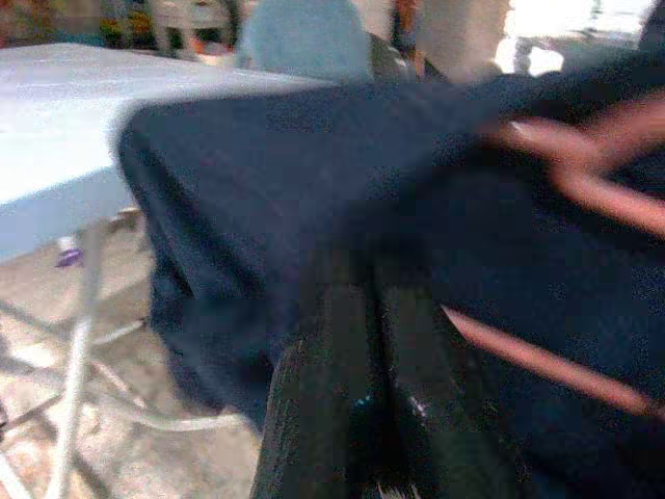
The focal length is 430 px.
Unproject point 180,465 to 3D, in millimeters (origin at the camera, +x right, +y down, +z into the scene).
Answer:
(-308, 432, 831)

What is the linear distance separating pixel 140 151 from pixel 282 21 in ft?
3.084

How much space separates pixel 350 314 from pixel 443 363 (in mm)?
16

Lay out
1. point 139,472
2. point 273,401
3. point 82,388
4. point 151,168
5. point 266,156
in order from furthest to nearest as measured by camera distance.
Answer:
point 139,472
point 82,388
point 151,168
point 266,156
point 273,401

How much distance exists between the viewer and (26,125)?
43.7 cm

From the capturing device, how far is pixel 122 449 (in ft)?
2.791

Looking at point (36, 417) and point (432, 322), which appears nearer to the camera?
point (432, 322)

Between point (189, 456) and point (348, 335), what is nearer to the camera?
point (348, 335)

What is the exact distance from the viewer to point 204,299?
0.526 ft

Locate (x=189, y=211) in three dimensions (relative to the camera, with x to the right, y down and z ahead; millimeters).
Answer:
(-53, -13, 153)

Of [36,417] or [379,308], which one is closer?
[379,308]

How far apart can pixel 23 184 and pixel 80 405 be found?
422 mm

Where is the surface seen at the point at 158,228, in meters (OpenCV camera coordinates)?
(-0.073, -0.008, 0.172)

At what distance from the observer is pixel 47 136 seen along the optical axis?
407 mm

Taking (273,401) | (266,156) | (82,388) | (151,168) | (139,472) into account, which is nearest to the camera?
(273,401)

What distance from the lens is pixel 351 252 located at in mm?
86

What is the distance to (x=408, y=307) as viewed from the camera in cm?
6.8

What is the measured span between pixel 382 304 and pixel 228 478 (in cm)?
89.1

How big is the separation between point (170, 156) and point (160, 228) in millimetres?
37

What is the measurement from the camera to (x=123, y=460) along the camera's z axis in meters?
0.836

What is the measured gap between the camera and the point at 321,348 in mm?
61

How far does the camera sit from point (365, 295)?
7.3 centimetres
